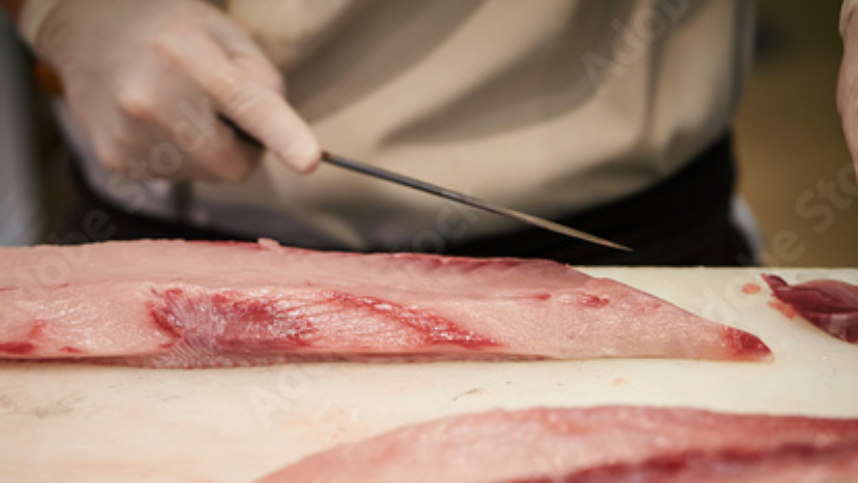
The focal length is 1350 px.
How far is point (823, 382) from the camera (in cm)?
71.6
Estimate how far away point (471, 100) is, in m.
0.919
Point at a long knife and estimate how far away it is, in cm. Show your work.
Pixel: (440, 193)
Opposite edges: (216, 115), (626, 247)
Span in pixels = √((626 − 216)² + (247 − 115)²) = 431 px
Physical span ≈ 27.0 cm
Depth = focal length × physical span ÷ span in pixels = 1350 × 27.0 ÷ 431 = 84.6 cm
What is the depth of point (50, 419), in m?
0.703
